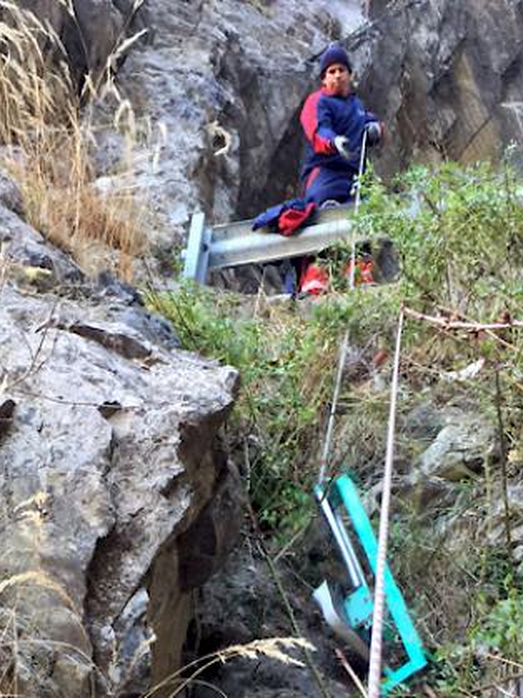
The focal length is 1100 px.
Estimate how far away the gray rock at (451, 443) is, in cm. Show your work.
Edge pixels: (470, 412), (422, 479)
Physical span ~ 26.9 cm
Apparent span = sqrt((470 - 422)**2 + (479 - 412)**2) = 82 px
Distance = focal length * physical span / apparent span = 1100 * 26.9 / 82 = 360.9 cm
